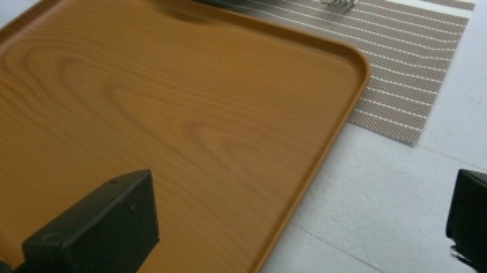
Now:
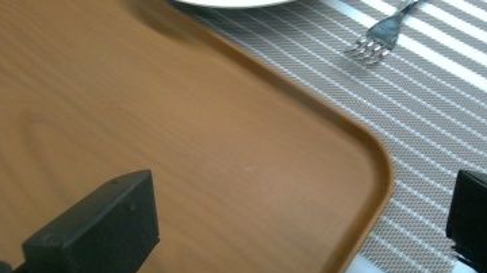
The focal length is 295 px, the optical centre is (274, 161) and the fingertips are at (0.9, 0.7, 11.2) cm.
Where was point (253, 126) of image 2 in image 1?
[265, 62]
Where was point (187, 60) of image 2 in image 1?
[211, 33]
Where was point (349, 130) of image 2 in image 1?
[335, 51]
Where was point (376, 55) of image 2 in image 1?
[349, 4]
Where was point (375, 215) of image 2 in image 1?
[355, 98]
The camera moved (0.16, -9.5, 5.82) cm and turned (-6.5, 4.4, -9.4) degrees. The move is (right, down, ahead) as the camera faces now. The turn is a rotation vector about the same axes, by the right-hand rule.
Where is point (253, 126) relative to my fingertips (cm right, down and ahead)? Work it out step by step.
Same point in image 1: (265, 62)
Lens distortion: small
Corrected for the turn = (265, 62) rotated by (6.5, -4.4, 9.4) degrees = (261, 21)
Shift in y = 21 - 126 = -105 px
Pixels from centre = 21 - 161 = -140 px
Depth = (focal length * move down - pixels from centre * move ahead) / shift = (295 * (-9.5) - (-140) * 5.82) / (-105) = (-2802.5 - (-814.8)) / (-105) = -1987.7 / (-105) = 18.9 cm
Right of the camera = (x - centre x) * depth / focal length = (253 - 274) * 18.9 / 295 = -1.3 cm
Down from the camera = (y - centre y) * depth / focal length = (126 - 161) * 18.9 / 295 = -2.2 cm
From the fingertips = (right, down, depth) - fingertips = (-1.3, -2.2, 18.9) - (0.9, 0.7, 11.2) = (-2.2, -2.9, 7.7) cm
Is that point where the fingertips would close? no
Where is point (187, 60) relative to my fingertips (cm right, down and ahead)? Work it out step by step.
Same point in image 1: (211, 33)
Lens distortion: small
Corrected for the turn = (211, 33) rotated by (6.5, -4.4, 9.4) degrees = (209, -23)
Shift in y = -23 - 60 = -83 px
Pixels from centre = -23 - 161 = -184 px
Depth = (focal length * move down - pixels from centre * move ahead) / shift = (295 * (-9.5) - (-184) * 5.82) / (-83) = (-2802.5 - (-1070.88)) / (-83) = -1731.62 / (-83) = 20.9 cm
Right of the camera = (x - centre x) * depth / focal length = (187 - 274) * 20.9 / 295 = -6.2 cm
Down from the camera = (y - centre y) * depth / focal length = (60 - 161) * 20.9 / 295 = -7.2 cm
From the fingertips = (right, down, depth) - fingertips = (-6.2, -7.2, 20.9) - (0.9, 0.7, 11.2) = (-7.1, -7.9, 9.7) cm
Is that point where the fingertips would close? no
